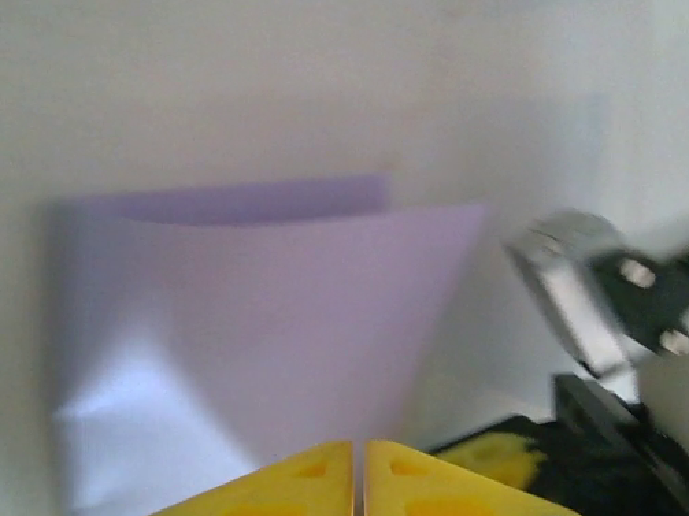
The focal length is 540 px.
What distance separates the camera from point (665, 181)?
423mm

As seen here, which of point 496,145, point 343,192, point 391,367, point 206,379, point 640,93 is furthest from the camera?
point 640,93

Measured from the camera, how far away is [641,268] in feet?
0.43

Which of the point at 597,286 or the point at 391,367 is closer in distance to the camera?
the point at 597,286

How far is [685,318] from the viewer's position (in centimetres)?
13.0

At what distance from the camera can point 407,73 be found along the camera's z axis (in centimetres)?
16.3

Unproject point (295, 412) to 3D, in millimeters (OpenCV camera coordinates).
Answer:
(-13, 42, 144)

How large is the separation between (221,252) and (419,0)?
101 millimetres

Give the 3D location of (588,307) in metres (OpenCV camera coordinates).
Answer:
(0.064, 0.013, 0.139)

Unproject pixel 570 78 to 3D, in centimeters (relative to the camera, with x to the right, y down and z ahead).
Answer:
(10.8, -8.6, 25.7)

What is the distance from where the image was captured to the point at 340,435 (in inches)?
6.28

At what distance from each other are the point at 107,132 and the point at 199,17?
31 millimetres

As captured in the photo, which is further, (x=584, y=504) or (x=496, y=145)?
(x=496, y=145)

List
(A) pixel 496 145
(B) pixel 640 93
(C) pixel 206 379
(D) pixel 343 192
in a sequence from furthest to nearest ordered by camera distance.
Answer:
1. (B) pixel 640 93
2. (A) pixel 496 145
3. (D) pixel 343 192
4. (C) pixel 206 379

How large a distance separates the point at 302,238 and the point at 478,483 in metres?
0.08

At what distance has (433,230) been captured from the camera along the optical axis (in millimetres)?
184

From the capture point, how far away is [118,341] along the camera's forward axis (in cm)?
10.5

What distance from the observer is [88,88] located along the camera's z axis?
3.77 inches

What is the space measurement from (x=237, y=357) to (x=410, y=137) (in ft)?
0.28

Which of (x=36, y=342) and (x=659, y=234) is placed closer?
(x=36, y=342)

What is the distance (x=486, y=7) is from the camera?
0.19 m

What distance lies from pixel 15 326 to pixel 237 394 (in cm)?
5.3
